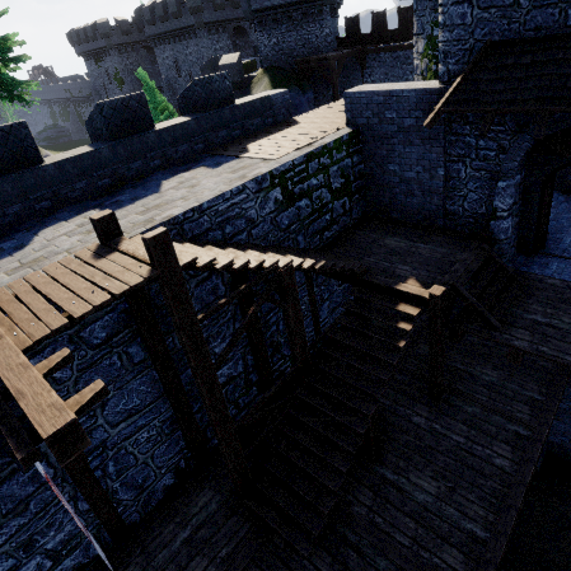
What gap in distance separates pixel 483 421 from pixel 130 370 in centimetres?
807

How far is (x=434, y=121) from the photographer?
922 centimetres

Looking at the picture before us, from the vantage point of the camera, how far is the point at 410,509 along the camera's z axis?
341 inches

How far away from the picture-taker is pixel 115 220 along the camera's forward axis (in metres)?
6.85

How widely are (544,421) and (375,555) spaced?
16.1 feet

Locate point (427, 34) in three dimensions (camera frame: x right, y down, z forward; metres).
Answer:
(5.24, -9.24, 14.01)

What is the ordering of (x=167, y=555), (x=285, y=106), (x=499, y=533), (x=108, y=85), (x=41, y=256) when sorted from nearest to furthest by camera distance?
(x=41, y=256) → (x=499, y=533) → (x=167, y=555) → (x=285, y=106) → (x=108, y=85)

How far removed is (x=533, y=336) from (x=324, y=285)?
5.55m

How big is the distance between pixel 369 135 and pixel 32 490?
11169mm

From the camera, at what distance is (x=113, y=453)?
8.44m

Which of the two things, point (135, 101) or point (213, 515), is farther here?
point (135, 101)

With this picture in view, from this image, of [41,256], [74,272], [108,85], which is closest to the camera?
[74,272]

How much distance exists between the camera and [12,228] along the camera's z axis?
29.2ft

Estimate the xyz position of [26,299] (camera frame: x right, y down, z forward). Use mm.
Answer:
(-3563, 156, 5696)

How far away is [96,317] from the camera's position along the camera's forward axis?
24.0 ft

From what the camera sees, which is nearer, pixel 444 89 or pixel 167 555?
pixel 167 555

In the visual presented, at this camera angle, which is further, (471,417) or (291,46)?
(291,46)

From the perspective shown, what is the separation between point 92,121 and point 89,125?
27 centimetres

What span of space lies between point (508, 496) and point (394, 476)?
7.18 ft

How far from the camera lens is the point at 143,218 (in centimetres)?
809

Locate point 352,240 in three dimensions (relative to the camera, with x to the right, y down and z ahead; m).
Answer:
(1.98, -1.36, 11.79)

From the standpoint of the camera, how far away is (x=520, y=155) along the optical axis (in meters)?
9.11

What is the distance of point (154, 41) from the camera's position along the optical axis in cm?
4490
